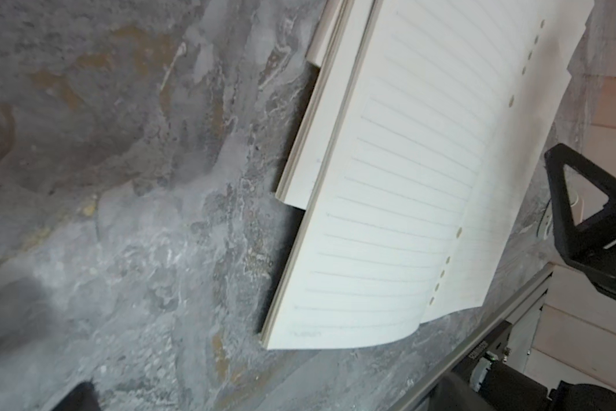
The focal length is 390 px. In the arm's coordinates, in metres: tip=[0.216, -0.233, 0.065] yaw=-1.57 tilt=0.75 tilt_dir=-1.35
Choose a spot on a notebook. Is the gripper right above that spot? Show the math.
Notebook: pixel (457, 83)
Where the gripper would land: (164, 296)
Offset right in the image ≈ 0.163 m
Offset up in the image ≈ 0.056 m
Image right, in the arm's axes = (cos(yaw), sin(yaw)) = (cos(-1.57), sin(-1.57)) = (0.001, -1.000)
Image up, in the arm's axes = (-sin(yaw), cos(yaw)) = (1.000, 0.001)
Move = offset right × image right + offset up × image up = 0.163 × (0.001, -1.000) + 0.056 × (1.000, 0.001) = (0.056, -0.163) m
Goal = tip + move = (0.216, -0.233) + (0.056, -0.163) = (0.272, -0.396) m
Distance to move = √(0.056² + (-0.163)²) = 0.172 m
Lined up (within 0.02 m)? 0.172 ≥ 0.02, so no
